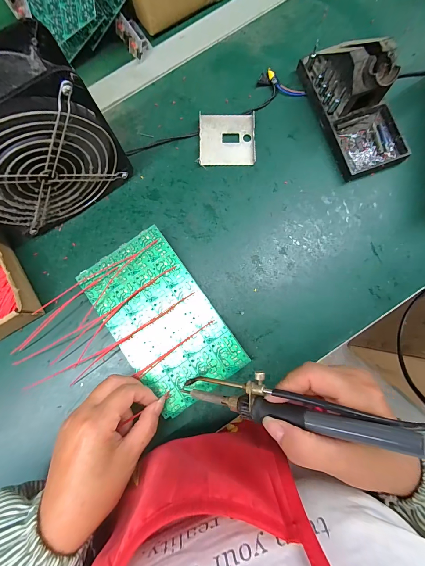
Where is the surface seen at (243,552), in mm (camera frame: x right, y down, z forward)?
(20, 178, 179)

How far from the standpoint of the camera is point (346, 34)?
1.193 feet

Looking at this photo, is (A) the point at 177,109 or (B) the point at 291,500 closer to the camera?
(B) the point at 291,500

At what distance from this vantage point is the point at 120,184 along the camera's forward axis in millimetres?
338

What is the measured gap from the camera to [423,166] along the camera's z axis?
336 millimetres

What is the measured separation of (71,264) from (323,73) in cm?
37.5

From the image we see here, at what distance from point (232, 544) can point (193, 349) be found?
0.15 metres

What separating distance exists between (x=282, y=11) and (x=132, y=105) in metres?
0.24

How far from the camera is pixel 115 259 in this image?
0.30 metres

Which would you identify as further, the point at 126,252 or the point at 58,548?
the point at 126,252

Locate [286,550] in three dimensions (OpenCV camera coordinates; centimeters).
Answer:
(4.7, 17.3, 17.6)

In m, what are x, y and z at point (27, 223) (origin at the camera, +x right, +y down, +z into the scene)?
(-0.203, -0.064, 0.297)

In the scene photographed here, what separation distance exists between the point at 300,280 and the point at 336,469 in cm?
18.8

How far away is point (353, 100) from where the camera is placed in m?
0.30

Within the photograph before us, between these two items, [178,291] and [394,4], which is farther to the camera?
[394,4]

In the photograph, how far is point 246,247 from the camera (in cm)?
32.5

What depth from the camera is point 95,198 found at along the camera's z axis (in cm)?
33.1

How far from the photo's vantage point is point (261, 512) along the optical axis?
18.4 cm

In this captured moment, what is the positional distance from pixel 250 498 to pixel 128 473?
0.10 m

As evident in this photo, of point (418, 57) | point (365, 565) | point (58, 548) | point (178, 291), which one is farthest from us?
point (418, 57)

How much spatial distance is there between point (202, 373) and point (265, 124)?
31.1 centimetres

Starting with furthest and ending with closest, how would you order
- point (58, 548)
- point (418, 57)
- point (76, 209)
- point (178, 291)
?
point (418, 57) → point (76, 209) → point (178, 291) → point (58, 548)

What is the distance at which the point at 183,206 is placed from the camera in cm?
33.2
